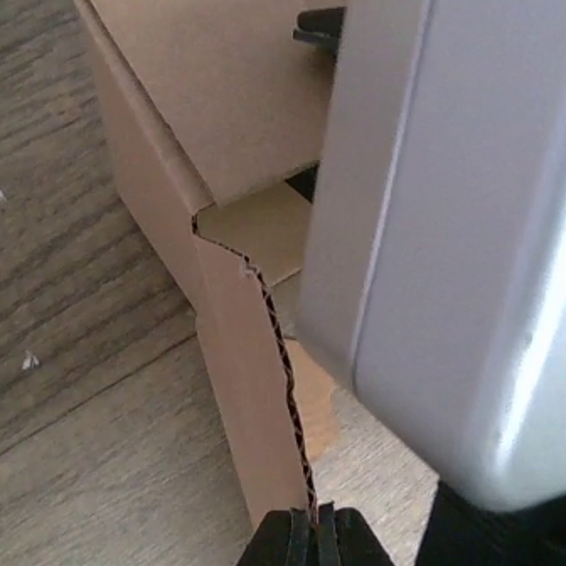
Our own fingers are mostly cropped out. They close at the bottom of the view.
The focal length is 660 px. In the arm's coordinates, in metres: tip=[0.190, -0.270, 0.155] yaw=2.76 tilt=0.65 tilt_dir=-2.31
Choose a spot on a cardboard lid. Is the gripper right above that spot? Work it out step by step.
Cardboard lid: at (196, 7)
Going straight down, the gripper lands at: (314, 547)
Offset right in the image ≈ -0.016 m
Offset up in the image ≈ 0.105 m
Image right, in the arm's axes = (cos(yaw), sin(yaw)) = (cos(2.76), sin(2.76)) = (-0.928, 0.372)
Image up, in the arm's axes = (-sin(yaw), cos(yaw)) = (-0.372, -0.928)
Move = offset right × image right + offset up × image up = -0.016 × (-0.928, 0.372) + 0.105 × (-0.372, -0.928) = (-0.024, -0.103) m
Goal = tip + move = (0.190, -0.270) + (-0.024, -0.103) = (0.166, -0.373) m
Distance to move = √((-0.024)² + (-0.103)²) = 0.106 m
Lined up (within 0.02 m)? 0.106 ≥ 0.02, so no
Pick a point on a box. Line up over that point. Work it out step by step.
Box: at (211, 98)
Going straight down, the gripper lands at: (314, 547)
Offset right in the image ≈ -0.013 m
Offset up in the image ≈ 0.084 m
Image right, in the arm's axes = (cos(yaw), sin(yaw)) = (cos(2.76), sin(2.76)) = (-0.928, 0.372)
Image up, in the arm's axes = (-sin(yaw), cos(yaw)) = (-0.372, -0.928)
Move = offset right × image right + offset up × image up = -0.013 × (-0.928, 0.372) + 0.084 × (-0.372, -0.928) = (-0.019, -0.083) m
Goal = tip + move = (0.190, -0.270) + (-0.019, -0.083) = (0.171, -0.353) m
Distance to move = √((-0.019)² + (-0.083)²) = 0.085 m
Lined up before the move (within 0.02 m)? 0.085 ≥ 0.02, so no
